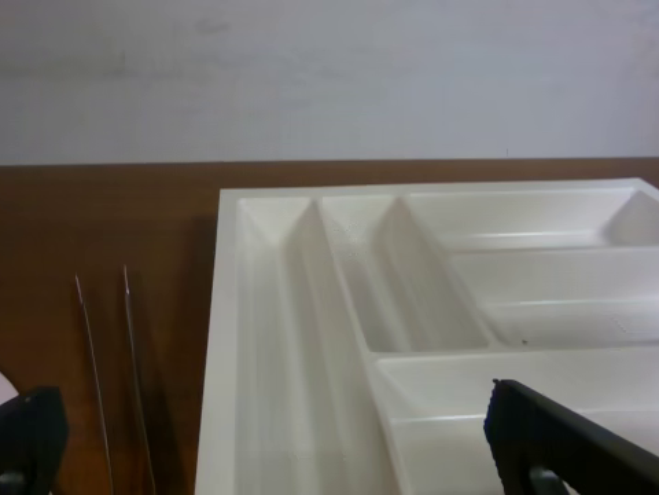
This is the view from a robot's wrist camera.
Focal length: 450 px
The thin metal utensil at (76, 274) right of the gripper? No.
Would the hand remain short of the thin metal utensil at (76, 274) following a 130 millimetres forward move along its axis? Yes.
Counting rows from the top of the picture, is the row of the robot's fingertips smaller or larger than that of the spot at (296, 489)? Smaller.
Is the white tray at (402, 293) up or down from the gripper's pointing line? down
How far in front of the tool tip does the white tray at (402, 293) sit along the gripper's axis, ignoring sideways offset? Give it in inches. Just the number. 9.7
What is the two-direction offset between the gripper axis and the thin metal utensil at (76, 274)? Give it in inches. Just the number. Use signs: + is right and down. (-7.2, 4.9)
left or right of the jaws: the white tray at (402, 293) right
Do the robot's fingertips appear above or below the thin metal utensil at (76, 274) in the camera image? Below.
